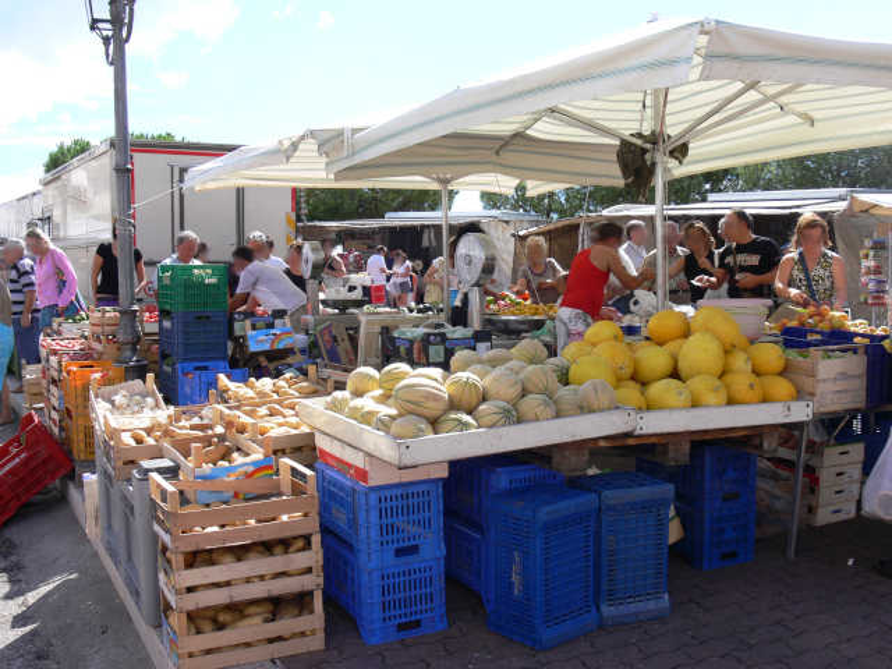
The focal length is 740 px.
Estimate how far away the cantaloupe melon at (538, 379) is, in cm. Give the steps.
Endpoints: (521, 381), (558, 381)
Actual span ≈ 19.1 cm
Apparent span = 558 - 521 = 37 px
Depth = focal length * actual span / apparent span = 740 * 19.1 / 37 = 382.0 cm
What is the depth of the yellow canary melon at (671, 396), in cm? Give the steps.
Endpoints: (644, 395), (691, 393)
Actual span ≈ 24.3 cm
Apparent span = sqrt((691 - 644)^2 + (395 - 393)^2) = 47 px
Depth = focal length * actual span / apparent span = 740 * 24.3 / 47 = 382.6 cm
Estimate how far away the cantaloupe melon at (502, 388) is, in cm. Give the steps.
Endpoints: (482, 386), (522, 386)
Actual span ≈ 19.7 cm
Apparent span = 522 - 482 = 40 px
Depth = focal length * actual span / apparent span = 740 * 19.7 / 40 = 364.4 cm
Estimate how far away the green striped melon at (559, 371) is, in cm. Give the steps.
Endpoints: (547, 358), (569, 383)
Actual span ≈ 18.3 cm
Apparent span = sqrt((569 - 547)^2 + (383 - 358)^2) = 33 px
Depth = focal length * actual span / apparent span = 740 * 18.3 / 33 = 410.4 cm
